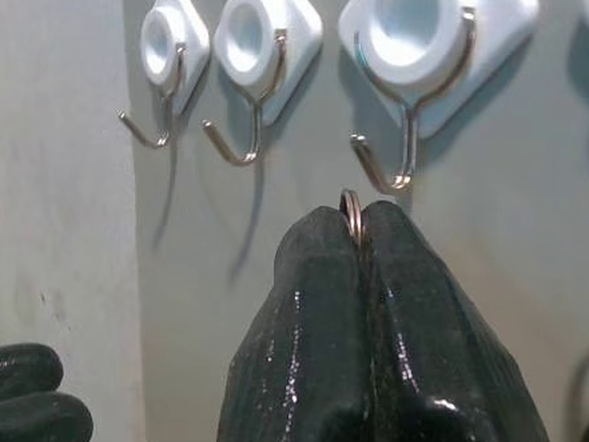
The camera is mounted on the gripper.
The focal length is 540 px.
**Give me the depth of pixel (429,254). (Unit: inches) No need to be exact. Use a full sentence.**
From the lens, pixel (429,254) is about 3 inches away.

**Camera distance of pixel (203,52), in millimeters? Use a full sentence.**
The camera sees pixel (203,52) at a depth of 188 millimeters.

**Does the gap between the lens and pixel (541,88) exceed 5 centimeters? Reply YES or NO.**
YES

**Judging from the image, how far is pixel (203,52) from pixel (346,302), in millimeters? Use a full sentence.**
Measured point to point, pixel (203,52) and pixel (346,302) are 144 millimeters apart.

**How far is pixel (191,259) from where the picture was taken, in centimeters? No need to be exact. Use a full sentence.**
Measured from the camera, pixel (191,259) is 22 centimeters away.

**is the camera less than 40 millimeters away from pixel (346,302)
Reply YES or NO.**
NO

